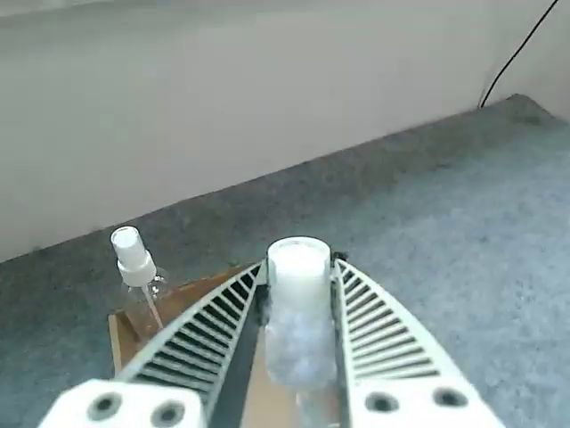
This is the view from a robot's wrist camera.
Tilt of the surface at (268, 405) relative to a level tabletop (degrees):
3
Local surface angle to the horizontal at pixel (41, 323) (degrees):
0
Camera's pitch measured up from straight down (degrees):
47
